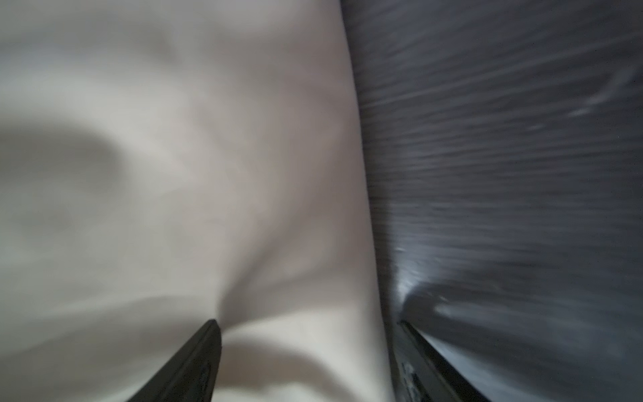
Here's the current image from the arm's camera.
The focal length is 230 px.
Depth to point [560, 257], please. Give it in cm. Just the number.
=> 6.6
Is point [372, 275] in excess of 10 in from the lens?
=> No.
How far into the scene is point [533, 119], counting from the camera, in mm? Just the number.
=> 62
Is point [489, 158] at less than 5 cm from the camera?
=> No.
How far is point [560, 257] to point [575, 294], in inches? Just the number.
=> 0.4
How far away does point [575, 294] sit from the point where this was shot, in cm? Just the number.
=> 6.6
